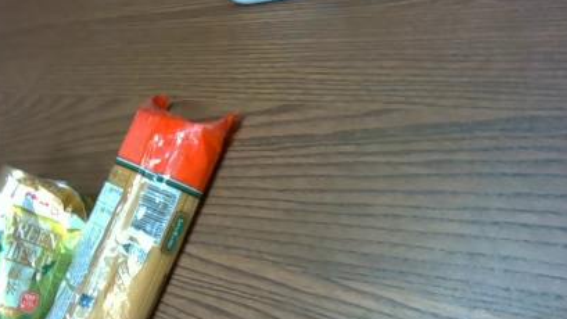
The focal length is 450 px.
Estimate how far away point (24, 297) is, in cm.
34.7
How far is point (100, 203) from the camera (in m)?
0.344
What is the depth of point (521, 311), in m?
0.241
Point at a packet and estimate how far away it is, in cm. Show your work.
Location: (171, 147)
Opposite edges: (71, 266), (156, 303)
Apparent size = sqrt((156 - 71)^2 + (303 - 266)^2) = 93 px
Physical size: about 7.1 cm
Distance from the camera = focal length * physical size / apparent size = 450 * 7.1 / 93 = 34.4 cm
